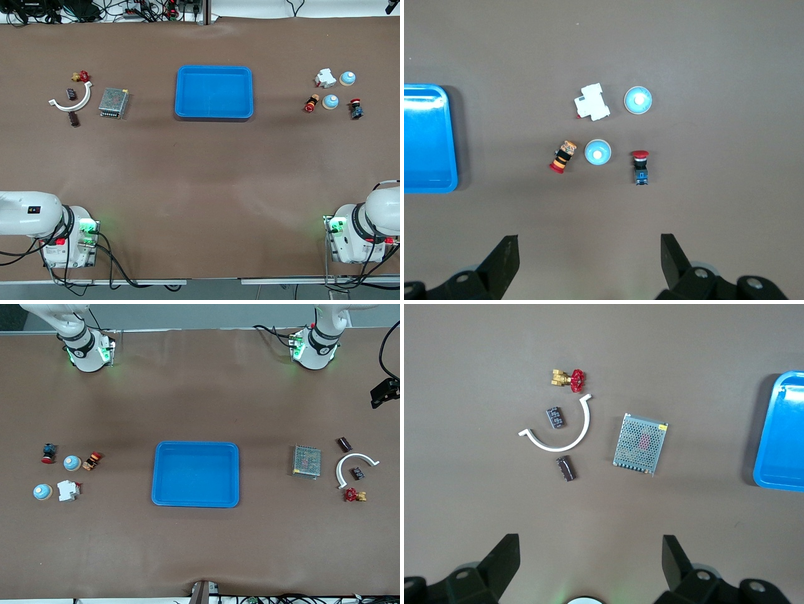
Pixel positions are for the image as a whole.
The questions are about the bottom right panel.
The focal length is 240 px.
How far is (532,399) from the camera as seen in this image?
0.590m

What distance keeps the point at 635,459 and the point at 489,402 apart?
15.21 inches

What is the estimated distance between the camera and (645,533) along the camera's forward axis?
64.3 centimetres

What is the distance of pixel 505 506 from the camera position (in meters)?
0.654

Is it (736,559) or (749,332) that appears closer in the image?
(749,332)

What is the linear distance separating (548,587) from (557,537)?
16.3cm

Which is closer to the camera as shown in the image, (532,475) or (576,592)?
(532,475)

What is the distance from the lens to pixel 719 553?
63.9 centimetres

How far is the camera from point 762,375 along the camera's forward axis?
54.3 centimetres

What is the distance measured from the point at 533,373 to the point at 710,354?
413mm

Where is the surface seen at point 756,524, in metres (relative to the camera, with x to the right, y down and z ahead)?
(0.388, 0.175, 0.617)

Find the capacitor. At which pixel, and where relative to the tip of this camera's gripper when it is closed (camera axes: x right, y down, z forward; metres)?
(566, 469), offset (-0.088, -0.031, 0.433)

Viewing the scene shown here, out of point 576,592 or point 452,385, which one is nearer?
point 452,385

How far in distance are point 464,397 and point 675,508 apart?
0.604 meters

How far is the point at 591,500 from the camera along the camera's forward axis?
634 mm

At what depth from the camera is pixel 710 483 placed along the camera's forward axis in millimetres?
603

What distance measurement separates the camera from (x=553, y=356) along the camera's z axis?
566 mm

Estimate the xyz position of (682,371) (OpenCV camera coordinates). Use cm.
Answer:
(17.5, -19.5, 55.4)
